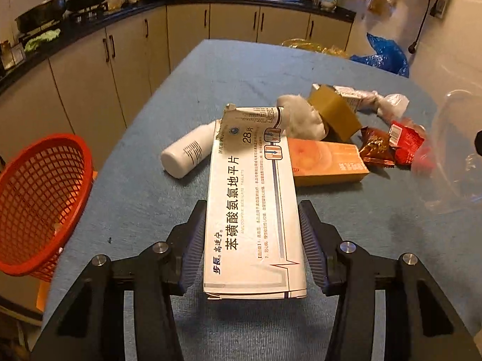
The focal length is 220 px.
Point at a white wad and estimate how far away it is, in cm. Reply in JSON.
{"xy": [302, 121], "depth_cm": 22.2}
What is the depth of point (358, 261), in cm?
6.6
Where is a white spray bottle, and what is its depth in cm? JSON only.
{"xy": [185, 154], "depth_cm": 18.3}
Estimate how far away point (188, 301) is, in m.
0.12
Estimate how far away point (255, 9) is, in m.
1.33
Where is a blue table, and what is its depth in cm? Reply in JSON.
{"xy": [143, 197], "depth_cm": 17.5}
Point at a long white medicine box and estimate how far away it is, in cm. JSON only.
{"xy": [254, 207], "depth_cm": 11.3}
